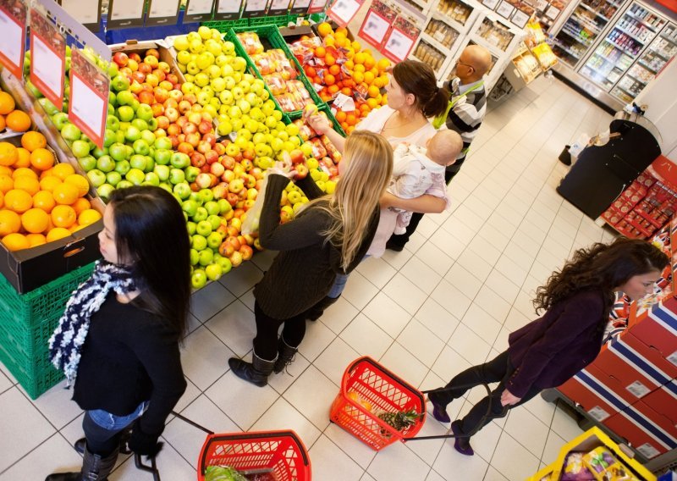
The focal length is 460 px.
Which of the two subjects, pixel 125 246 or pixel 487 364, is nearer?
pixel 125 246

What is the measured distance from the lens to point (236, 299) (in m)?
3.54

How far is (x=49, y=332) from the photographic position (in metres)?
2.23

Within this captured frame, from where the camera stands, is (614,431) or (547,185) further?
(547,185)

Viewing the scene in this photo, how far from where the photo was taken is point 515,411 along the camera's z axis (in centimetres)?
383

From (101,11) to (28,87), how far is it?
0.65 m

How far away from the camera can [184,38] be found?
3057 mm

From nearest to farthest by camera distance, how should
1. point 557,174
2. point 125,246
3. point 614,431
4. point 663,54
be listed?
point 125,246, point 614,431, point 557,174, point 663,54

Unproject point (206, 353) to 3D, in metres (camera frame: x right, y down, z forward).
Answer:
(-0.91, 0.78, 3.13)

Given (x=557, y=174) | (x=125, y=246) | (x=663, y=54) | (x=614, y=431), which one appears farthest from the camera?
(x=663, y=54)

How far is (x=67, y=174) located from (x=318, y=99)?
7.16 feet

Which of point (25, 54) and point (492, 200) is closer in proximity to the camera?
point (25, 54)

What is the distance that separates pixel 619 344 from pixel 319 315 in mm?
2387

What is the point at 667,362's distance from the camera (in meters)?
3.41

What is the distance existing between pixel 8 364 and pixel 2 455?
49 cm

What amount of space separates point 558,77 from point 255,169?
417 inches

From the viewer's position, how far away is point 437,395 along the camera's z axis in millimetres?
3361

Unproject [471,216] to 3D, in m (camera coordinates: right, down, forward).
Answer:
(1.67, -0.30, 5.72)

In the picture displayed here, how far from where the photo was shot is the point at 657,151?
600 cm

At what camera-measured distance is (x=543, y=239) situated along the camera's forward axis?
238 inches

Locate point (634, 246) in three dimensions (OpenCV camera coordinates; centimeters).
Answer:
(156, 3, 240)

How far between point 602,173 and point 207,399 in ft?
20.6

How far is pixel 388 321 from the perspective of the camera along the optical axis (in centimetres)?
398
